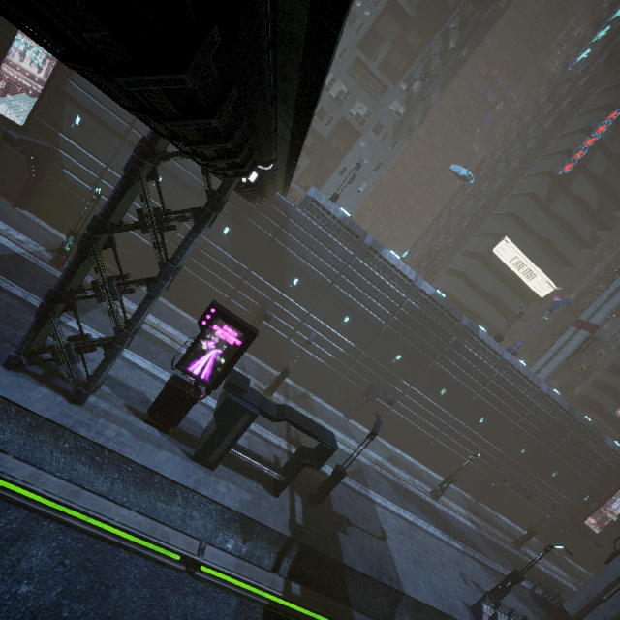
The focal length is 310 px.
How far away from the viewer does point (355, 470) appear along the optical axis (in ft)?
71.2

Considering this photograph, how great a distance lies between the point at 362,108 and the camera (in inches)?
1382

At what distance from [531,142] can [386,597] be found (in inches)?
1932

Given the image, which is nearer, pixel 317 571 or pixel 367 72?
pixel 317 571

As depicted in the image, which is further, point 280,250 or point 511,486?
point 511,486

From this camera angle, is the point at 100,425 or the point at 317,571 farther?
the point at 317,571

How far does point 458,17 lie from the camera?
33.6 meters

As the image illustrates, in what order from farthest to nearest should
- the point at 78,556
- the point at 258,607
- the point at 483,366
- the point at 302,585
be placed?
the point at 483,366, the point at 302,585, the point at 258,607, the point at 78,556

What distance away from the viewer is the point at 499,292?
3991 cm

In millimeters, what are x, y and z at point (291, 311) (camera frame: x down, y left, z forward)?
(121, 1571, 25781)

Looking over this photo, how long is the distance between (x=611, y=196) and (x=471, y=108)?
107 ft

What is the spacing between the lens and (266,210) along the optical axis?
23438 millimetres

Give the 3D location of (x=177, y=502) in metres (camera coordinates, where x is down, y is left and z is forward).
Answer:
(7.37, 5.07, 11.88)

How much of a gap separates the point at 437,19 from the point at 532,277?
32.1m

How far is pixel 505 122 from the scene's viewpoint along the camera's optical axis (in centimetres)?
6047

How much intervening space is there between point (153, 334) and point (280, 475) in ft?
37.7

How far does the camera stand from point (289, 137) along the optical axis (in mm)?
8203

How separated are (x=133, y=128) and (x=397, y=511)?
31.7 m

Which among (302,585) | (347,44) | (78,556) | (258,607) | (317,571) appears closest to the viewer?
(78,556)

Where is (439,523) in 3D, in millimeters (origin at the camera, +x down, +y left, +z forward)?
(16053, -9719, 23297)

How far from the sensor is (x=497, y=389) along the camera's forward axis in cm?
2991

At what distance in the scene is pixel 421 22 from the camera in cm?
3678

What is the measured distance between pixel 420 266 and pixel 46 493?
4460 cm
